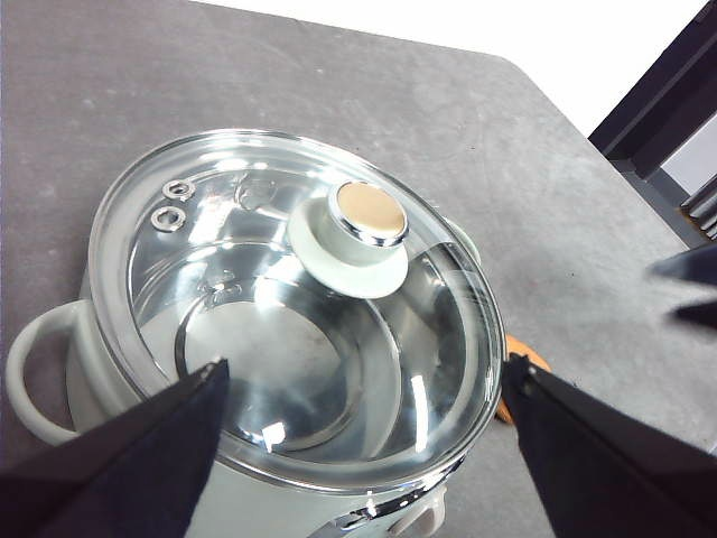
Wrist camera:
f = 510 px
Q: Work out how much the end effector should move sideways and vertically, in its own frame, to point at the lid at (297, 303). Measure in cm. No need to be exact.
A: 5 cm left; 9 cm down
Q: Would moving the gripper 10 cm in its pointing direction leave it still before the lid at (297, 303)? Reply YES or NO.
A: YES
